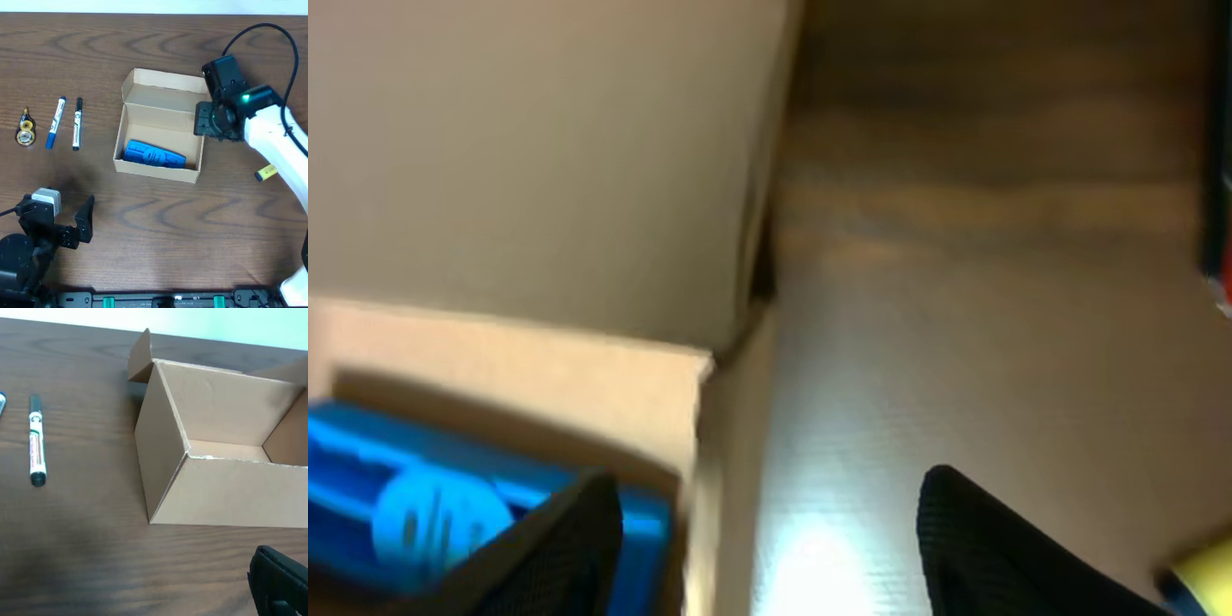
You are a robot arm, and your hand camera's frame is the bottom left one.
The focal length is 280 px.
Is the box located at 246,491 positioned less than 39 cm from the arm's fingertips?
Yep.
